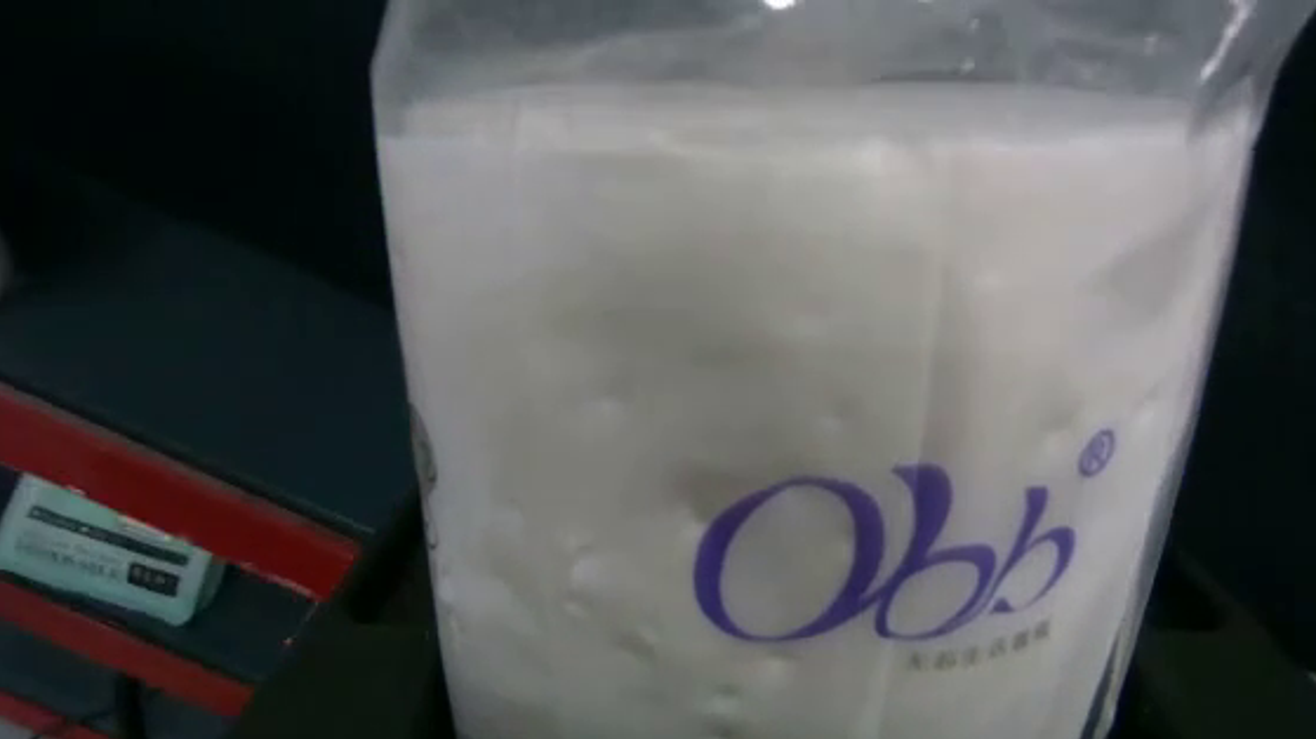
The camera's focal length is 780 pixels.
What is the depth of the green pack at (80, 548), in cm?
63.9
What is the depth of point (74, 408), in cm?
38.3
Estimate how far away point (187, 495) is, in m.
0.385
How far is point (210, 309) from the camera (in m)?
0.424
